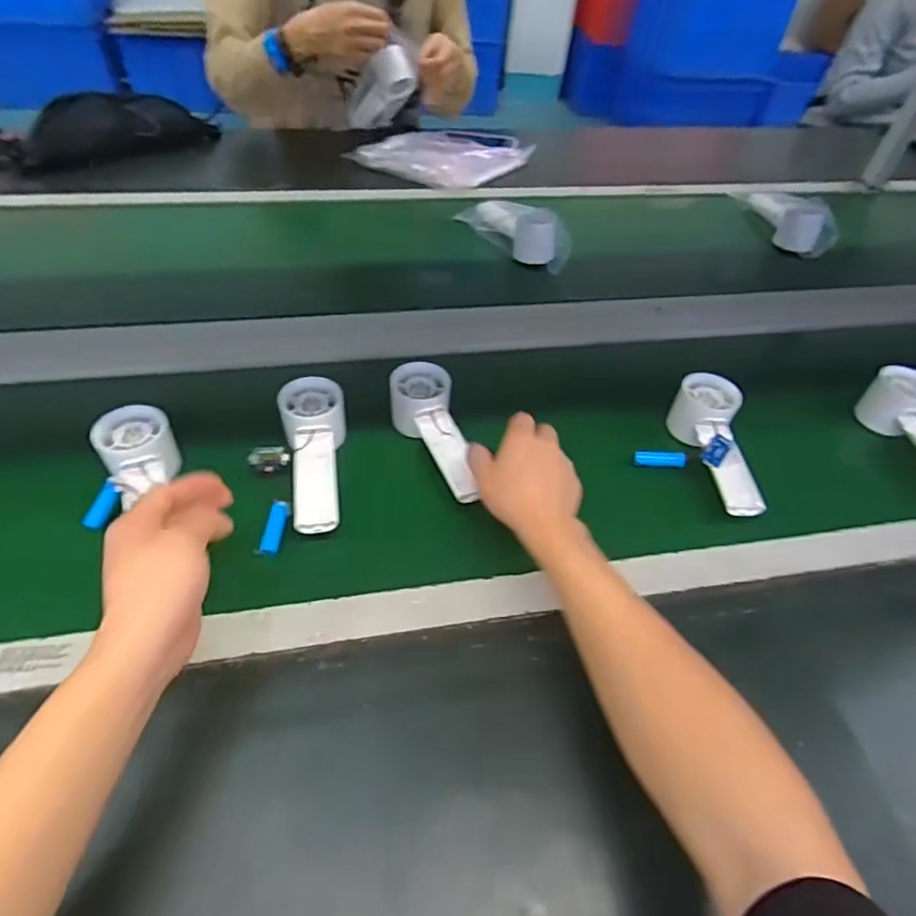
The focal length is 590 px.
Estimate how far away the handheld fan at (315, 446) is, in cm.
53.4
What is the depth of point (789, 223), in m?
0.90
